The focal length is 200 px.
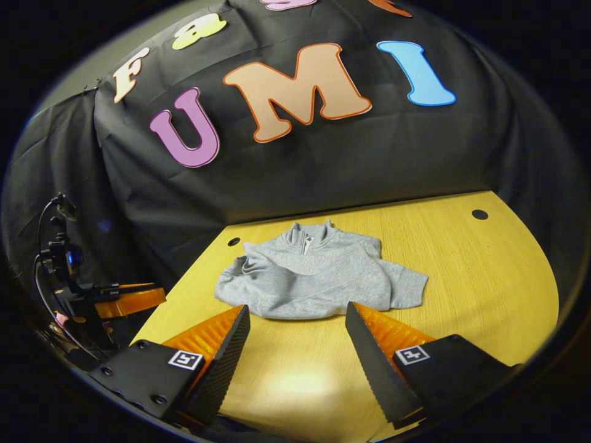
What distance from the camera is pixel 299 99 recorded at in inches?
18.39

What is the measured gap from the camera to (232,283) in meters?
0.446

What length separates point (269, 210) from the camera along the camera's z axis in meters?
0.716

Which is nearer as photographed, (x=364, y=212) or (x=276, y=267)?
(x=276, y=267)

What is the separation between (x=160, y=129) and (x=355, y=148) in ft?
2.186

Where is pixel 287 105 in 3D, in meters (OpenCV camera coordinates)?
(-0.022, -0.384, 0.481)

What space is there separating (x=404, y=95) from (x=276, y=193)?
56.4cm

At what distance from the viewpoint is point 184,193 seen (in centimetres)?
68.4

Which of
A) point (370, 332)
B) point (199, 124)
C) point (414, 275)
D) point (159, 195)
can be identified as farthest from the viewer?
point (159, 195)

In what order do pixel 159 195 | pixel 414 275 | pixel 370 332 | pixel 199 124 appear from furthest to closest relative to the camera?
pixel 159 195 → pixel 199 124 → pixel 414 275 → pixel 370 332

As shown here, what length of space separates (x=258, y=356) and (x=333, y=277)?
0.788 feet

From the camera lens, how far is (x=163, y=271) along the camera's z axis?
81.0 centimetres

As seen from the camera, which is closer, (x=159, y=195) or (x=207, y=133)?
(x=207, y=133)

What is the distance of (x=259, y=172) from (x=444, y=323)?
675mm

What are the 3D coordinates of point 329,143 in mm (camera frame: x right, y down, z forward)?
(99, -261, 536)

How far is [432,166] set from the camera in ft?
1.582

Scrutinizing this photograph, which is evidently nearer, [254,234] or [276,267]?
[276,267]

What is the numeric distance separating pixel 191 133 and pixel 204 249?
56.2 centimetres

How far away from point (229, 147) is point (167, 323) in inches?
25.47

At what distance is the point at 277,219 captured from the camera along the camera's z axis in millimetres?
751

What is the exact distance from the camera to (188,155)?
0.579 metres

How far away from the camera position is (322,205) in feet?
2.162

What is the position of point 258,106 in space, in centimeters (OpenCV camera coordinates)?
(-11.1, -39.1, 49.1)
